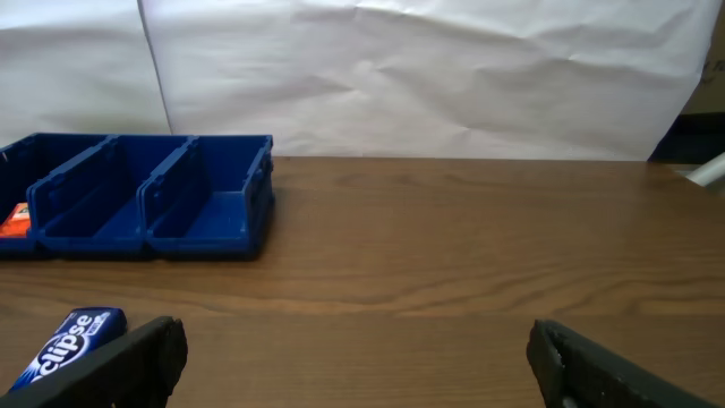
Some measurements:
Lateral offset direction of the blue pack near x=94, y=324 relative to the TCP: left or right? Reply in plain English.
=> From the hand's current position, the blue pack near x=94, y=324 is to the left.
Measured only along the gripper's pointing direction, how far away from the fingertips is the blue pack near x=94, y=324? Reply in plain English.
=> Moving straight along its axis, the tool tip reaches the level of the blue pack near x=94, y=324 after 4.9 in.
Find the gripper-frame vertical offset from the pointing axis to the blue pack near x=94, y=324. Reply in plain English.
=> In the gripper's own frame, the vertical correction needed to align with the blue pack near x=94, y=324 is 5.2 in down.
